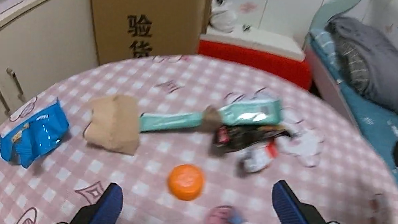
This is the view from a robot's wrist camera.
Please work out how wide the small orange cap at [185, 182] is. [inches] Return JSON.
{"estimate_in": 1.2}

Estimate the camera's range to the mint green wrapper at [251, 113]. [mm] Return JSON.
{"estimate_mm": 208}

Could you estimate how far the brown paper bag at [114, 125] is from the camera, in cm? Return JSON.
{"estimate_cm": 18.4}

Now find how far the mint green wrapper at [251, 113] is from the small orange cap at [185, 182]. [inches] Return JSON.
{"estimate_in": 3.8}

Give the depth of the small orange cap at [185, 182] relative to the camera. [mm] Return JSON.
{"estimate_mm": 166}

